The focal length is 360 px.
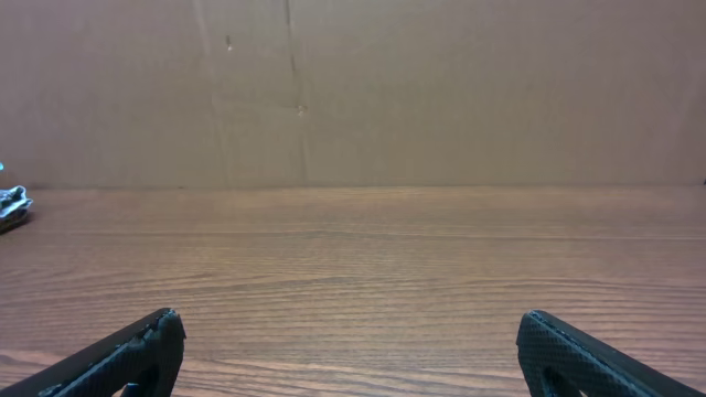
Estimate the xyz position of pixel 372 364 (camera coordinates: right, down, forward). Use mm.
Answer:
(19, 143, 304)

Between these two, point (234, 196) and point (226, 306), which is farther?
point (234, 196)

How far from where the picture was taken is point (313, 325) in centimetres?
34.8

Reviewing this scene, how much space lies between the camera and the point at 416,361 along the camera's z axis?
1.001ft

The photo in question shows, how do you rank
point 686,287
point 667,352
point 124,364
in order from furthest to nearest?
point 686,287 > point 667,352 > point 124,364

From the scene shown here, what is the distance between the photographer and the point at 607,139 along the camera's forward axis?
0.571 meters

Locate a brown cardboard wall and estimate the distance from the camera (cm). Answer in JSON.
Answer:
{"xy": [442, 89], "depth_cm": 56.6}

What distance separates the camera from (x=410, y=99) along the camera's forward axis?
577 millimetres

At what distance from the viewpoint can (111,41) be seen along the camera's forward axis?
0.583 meters

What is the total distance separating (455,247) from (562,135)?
0.292 meters

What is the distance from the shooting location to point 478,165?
0.612m

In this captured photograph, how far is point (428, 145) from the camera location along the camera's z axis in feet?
1.988

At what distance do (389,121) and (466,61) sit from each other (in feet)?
0.484

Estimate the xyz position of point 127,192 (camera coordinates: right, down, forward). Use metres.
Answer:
(-0.424, -0.009, 0.678)

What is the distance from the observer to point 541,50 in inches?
20.79

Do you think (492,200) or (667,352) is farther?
(492,200)

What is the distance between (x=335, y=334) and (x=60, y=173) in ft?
2.270

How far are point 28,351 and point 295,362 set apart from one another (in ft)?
0.844
